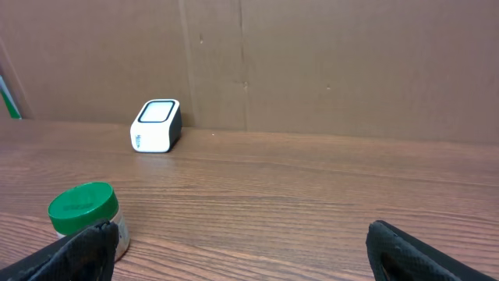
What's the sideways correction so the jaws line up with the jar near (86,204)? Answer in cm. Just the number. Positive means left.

17.9

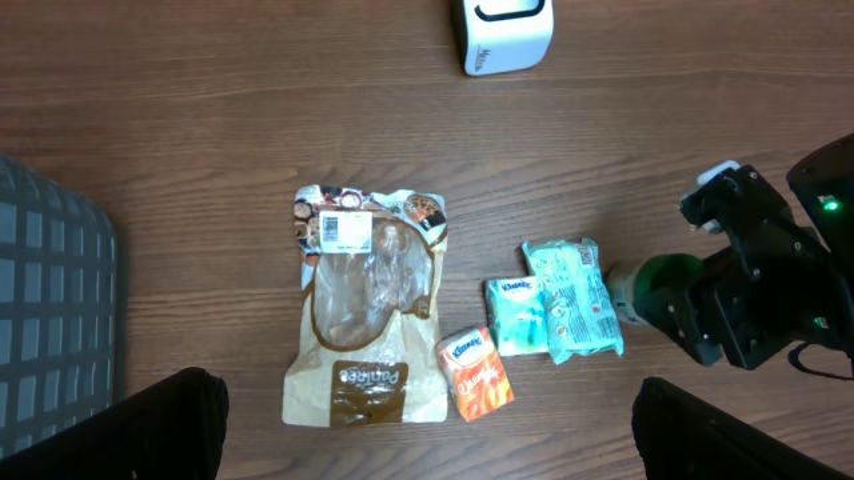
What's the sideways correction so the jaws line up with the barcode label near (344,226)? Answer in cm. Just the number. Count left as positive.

8.0

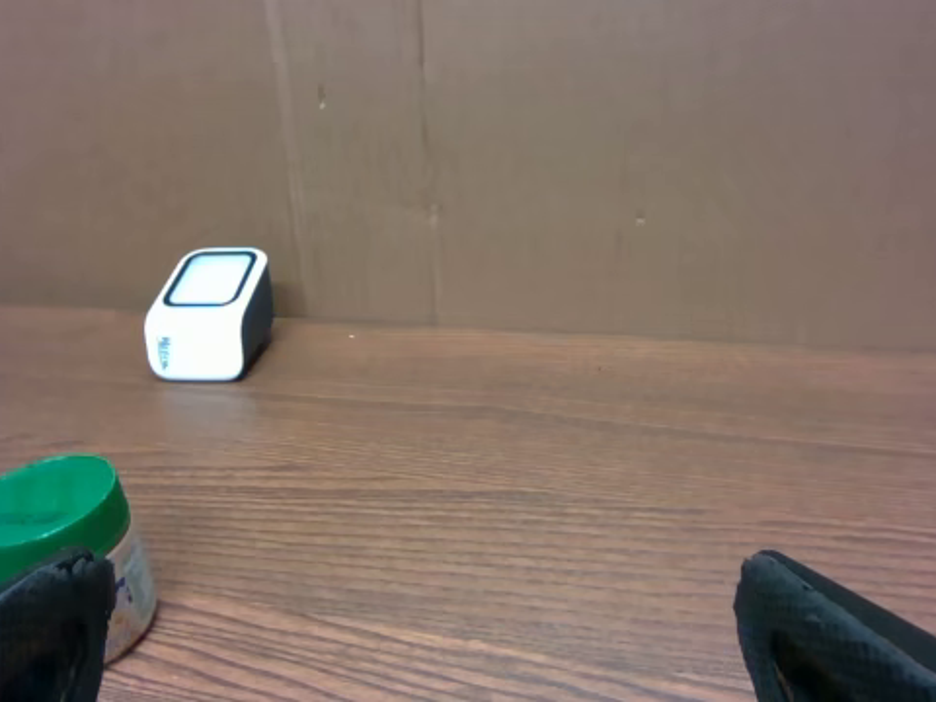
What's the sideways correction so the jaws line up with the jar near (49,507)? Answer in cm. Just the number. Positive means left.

17.3

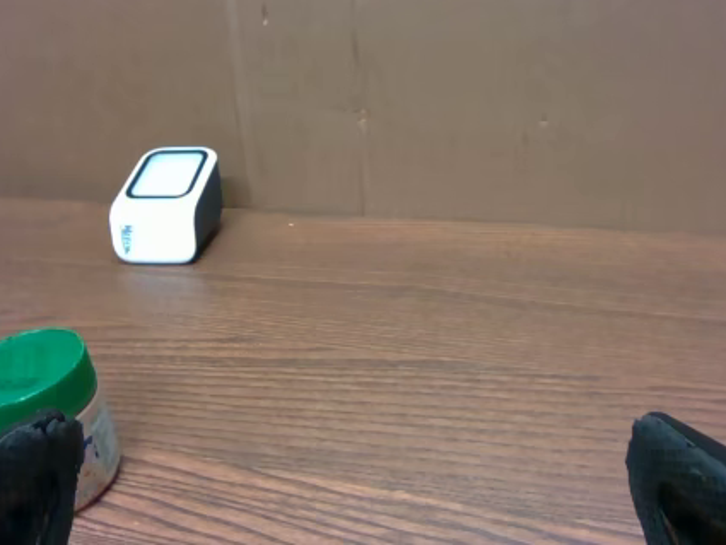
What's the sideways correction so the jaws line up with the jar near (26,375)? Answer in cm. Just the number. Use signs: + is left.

17.3

